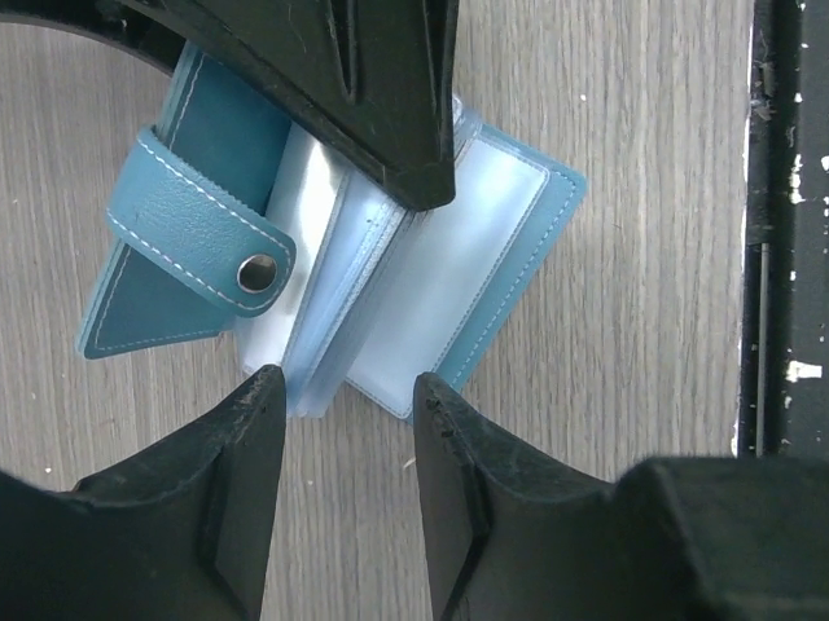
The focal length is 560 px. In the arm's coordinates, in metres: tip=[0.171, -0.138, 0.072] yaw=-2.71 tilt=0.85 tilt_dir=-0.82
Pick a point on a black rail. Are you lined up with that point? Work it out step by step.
Black rail: at (817, 259)
Going straight down, the gripper lands at: (401, 352)
Gap right in the image ≈ 0.126 m
Gap up in the image ≈ 0.034 m
Image right, in the arm's axes = (cos(yaw), sin(yaw)) = (cos(-2.71), sin(-2.71)) = (-0.908, -0.418)
Image up, in the arm's axes = (-sin(yaw), cos(yaw)) = (0.418, -0.908)
Move = gap right * image right + gap up * image up = 0.126 * (-0.908, -0.418) + 0.034 * (0.418, -0.908) = (-0.100, -0.084) m
Goal = tip + move = (0.171, -0.138) + (-0.100, -0.084) = (0.071, -0.222) m
Distance to move = sqrt((-0.100)^2 + (-0.084)^2) = 0.131 m
Lined up (within 0.02 m)? 0.131 >= 0.02, so no
